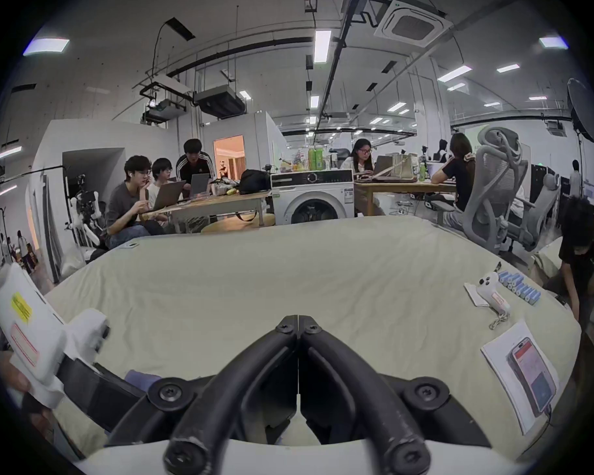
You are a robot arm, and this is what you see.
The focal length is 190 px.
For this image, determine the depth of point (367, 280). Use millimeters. 429 mm.
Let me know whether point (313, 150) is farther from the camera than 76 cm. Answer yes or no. Yes.
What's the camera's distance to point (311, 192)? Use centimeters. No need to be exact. 126 cm.
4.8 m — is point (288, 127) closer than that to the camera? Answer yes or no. No.
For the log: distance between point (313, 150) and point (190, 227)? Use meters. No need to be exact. 1.39 m.
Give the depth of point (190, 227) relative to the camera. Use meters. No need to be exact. 1.68 m.
